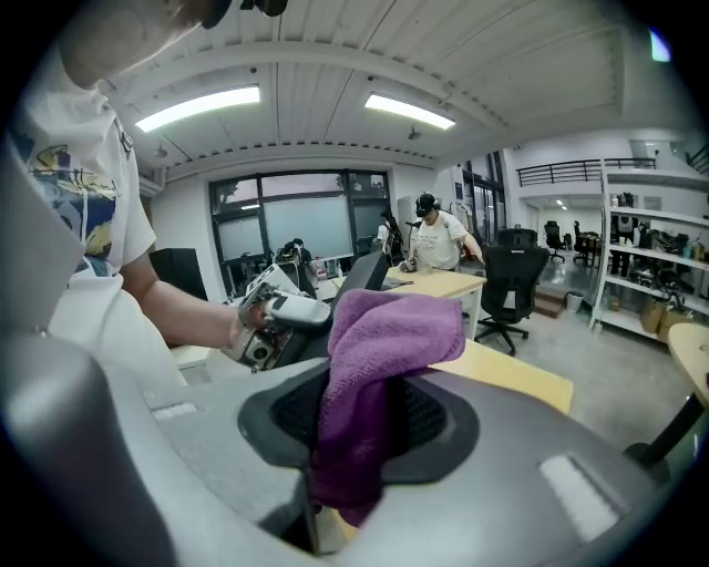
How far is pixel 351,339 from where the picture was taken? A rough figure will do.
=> ~9 centimetres
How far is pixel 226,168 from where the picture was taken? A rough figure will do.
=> ~195 centimetres
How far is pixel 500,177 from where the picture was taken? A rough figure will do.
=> ~469 centimetres
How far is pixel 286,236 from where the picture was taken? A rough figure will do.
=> ~282 centimetres
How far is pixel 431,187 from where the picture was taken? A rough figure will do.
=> ~344 centimetres
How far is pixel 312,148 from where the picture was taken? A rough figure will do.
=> ~231 centimetres
